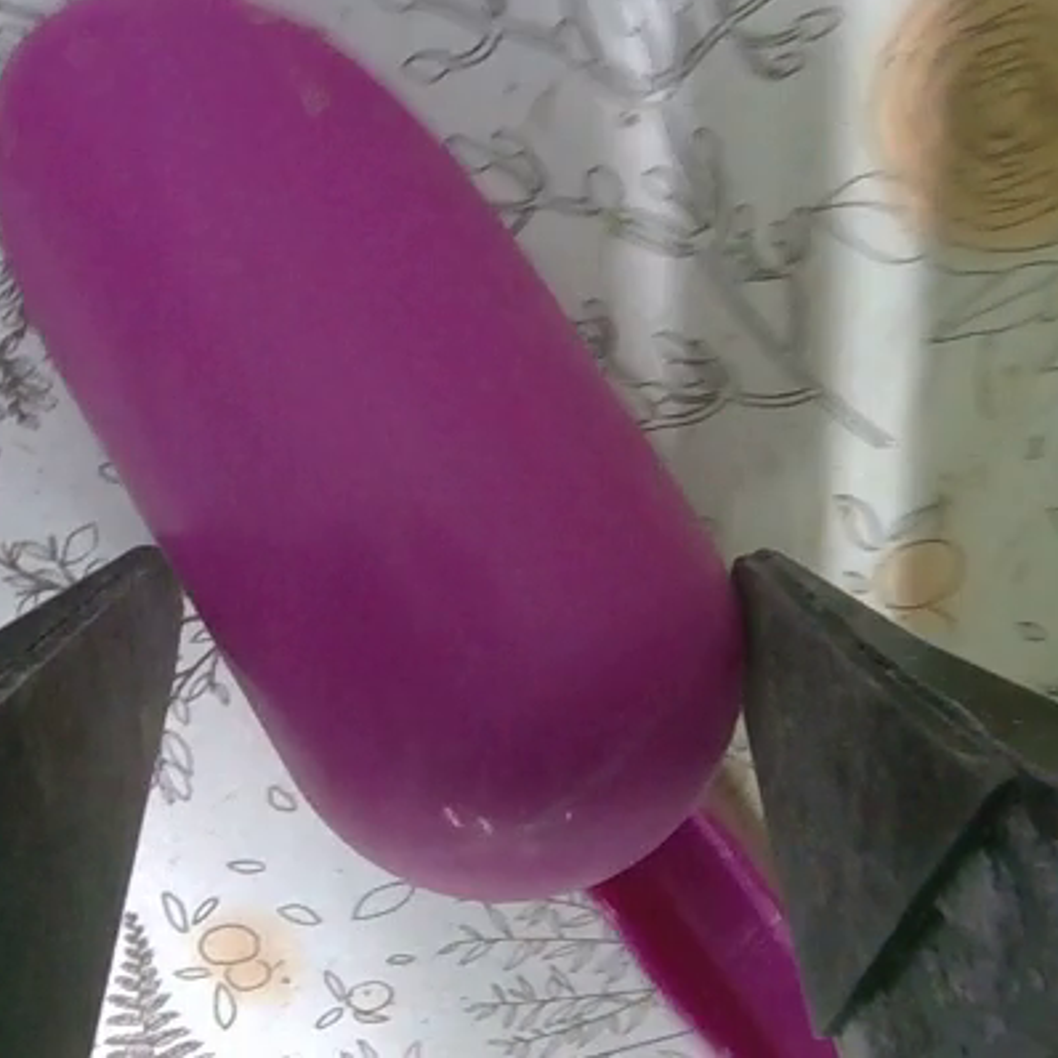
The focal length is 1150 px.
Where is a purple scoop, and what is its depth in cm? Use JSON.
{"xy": [405, 493], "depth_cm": 11.9}
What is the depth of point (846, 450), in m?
0.159
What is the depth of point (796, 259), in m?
0.150
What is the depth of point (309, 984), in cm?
17.9
